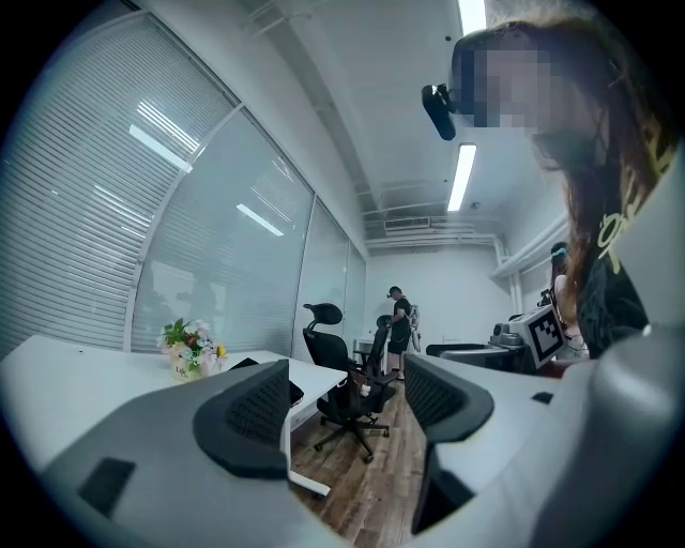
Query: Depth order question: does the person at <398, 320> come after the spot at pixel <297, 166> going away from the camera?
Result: yes
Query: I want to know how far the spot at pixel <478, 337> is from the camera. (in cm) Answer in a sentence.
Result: Looking through the camera, the spot at pixel <478, 337> is about 246.5 cm away.
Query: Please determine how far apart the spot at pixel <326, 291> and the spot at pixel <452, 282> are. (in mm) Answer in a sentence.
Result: The vector from the spot at pixel <326, 291> to the spot at pixel <452, 282> has a length of 2667 mm.
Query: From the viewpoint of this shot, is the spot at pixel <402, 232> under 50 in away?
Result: no
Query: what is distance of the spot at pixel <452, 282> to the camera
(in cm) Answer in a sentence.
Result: Relative to the camera, the spot at pixel <452, 282> sits at a depth of 296.5 cm.
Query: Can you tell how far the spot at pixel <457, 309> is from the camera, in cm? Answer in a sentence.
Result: The spot at pixel <457, 309> appears at a camera distance of 278.4 cm.
